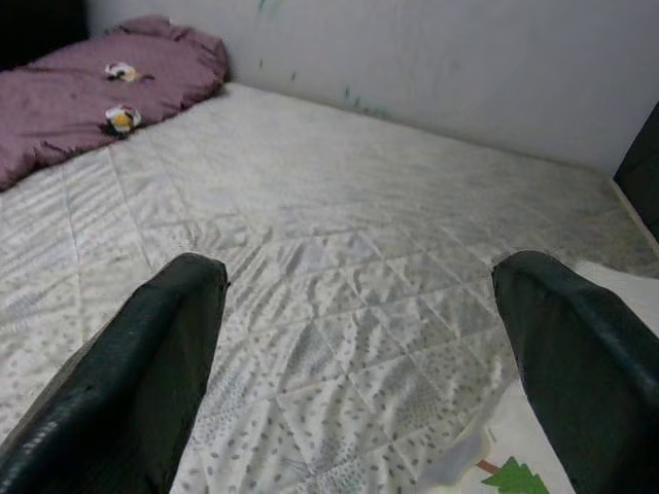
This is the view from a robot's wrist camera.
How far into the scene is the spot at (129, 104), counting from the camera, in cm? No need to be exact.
around 103 cm
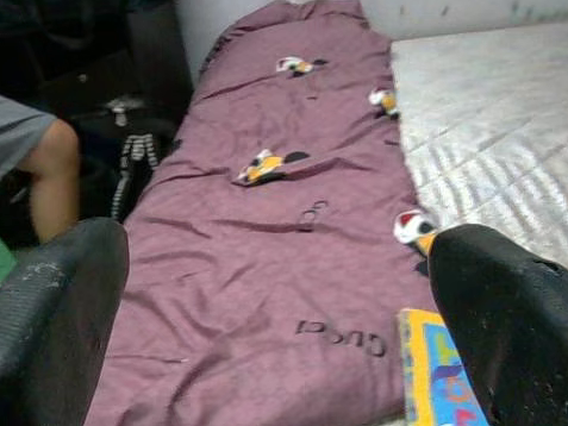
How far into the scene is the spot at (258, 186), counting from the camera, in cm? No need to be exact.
around 80 cm
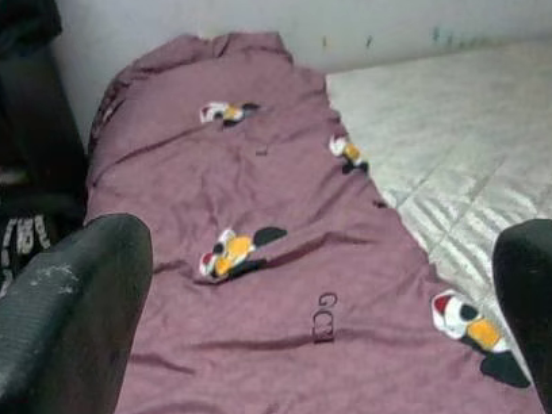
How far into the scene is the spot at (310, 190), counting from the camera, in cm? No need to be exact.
around 85 cm
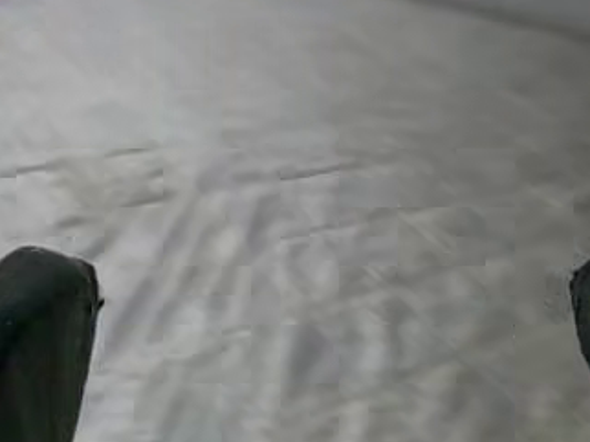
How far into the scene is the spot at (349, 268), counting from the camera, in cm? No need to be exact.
around 70 cm
